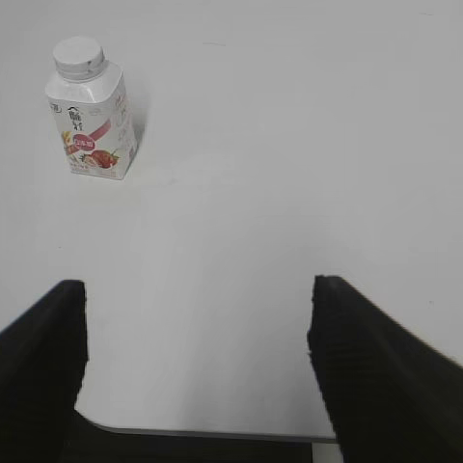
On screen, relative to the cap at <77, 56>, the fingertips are lower.
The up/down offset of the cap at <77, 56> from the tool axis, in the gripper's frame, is 32 mm up.
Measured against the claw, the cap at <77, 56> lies left.
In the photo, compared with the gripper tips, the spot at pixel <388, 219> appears higher.
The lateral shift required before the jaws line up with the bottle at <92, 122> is 85 mm to the left.
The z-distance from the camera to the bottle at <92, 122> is 396 mm.
